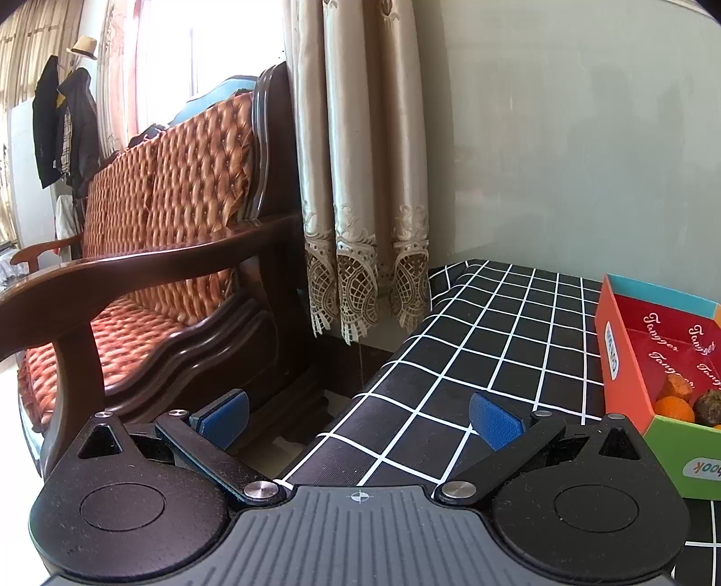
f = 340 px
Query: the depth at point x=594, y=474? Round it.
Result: approx. 6 cm
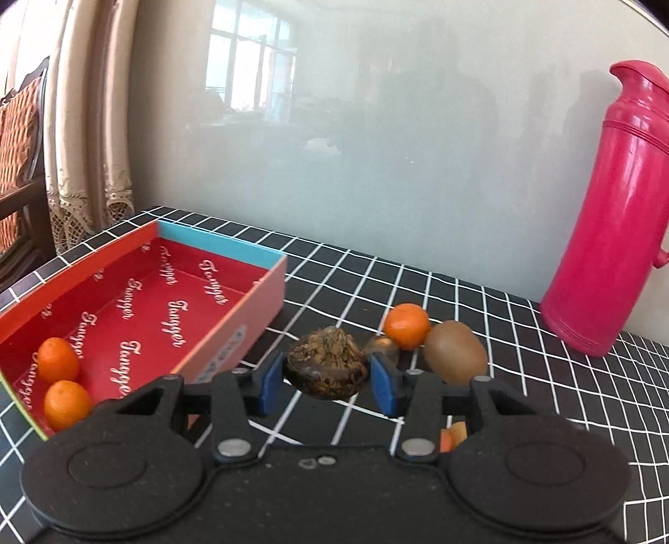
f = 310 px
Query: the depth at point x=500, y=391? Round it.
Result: approx. 8 cm
